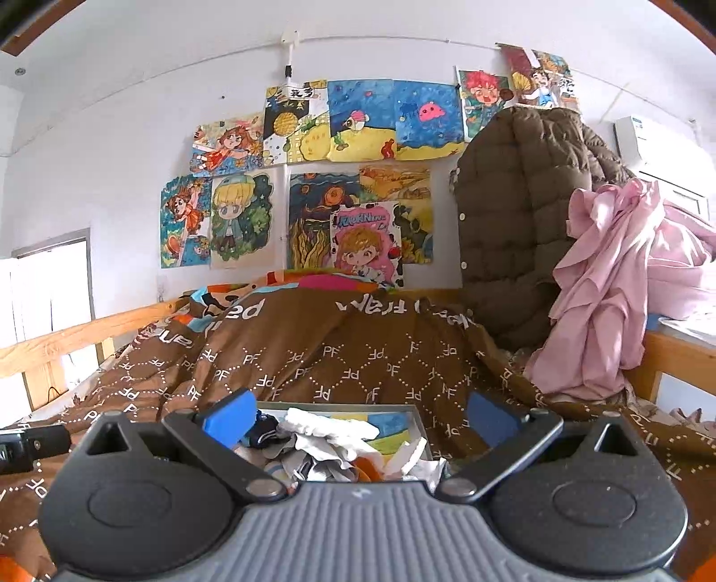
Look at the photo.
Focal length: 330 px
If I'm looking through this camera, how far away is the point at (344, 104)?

110.6 cm

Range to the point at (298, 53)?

107.2 cm

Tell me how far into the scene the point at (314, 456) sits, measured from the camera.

37.4 cm

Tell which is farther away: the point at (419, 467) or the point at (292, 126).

the point at (292, 126)

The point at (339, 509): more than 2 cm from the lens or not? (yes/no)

yes

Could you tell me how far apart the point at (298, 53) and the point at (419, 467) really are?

149.8 cm

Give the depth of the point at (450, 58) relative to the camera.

106.8 cm

